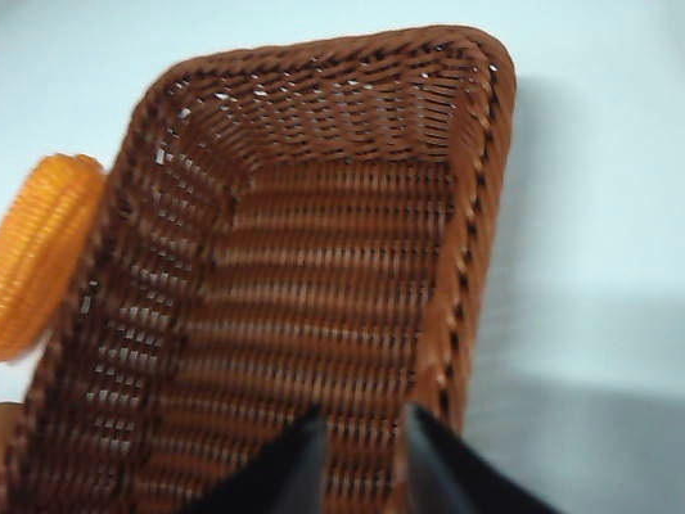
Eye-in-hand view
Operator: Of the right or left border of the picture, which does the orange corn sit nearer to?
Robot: left
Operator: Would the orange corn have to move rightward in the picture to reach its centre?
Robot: yes
